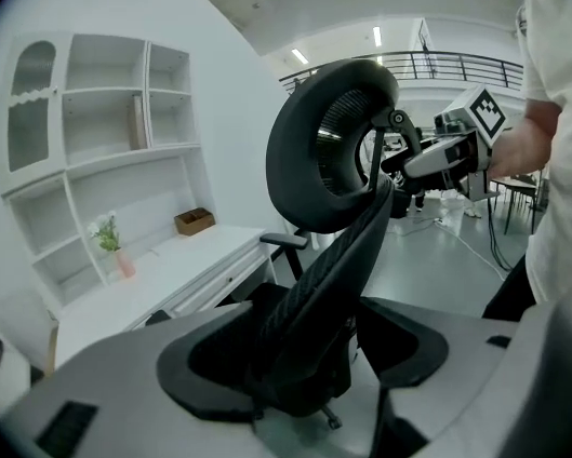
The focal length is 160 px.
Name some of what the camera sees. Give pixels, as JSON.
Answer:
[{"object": "pink vase", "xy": [127, 267]}]

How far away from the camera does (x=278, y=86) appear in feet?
5.68

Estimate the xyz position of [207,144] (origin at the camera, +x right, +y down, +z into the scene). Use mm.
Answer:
(-565, -584, 1010)

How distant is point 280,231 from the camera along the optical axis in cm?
205.6

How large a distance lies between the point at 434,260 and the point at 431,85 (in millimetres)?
3863

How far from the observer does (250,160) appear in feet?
4.71

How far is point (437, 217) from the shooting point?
2.13 meters

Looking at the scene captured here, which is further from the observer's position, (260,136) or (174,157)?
(260,136)

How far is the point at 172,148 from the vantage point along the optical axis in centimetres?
71.5

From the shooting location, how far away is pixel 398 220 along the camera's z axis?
234.7 centimetres

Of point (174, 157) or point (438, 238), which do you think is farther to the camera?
point (438, 238)

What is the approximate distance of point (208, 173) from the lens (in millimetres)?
924

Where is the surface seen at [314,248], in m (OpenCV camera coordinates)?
(0.354, 0.258, 2.048)

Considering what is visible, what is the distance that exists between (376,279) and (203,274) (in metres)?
1.42

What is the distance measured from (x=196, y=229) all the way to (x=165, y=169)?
17.00 inches

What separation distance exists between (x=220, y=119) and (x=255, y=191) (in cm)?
71.7

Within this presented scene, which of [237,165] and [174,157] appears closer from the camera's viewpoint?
[174,157]

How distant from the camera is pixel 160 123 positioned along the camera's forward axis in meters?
0.75
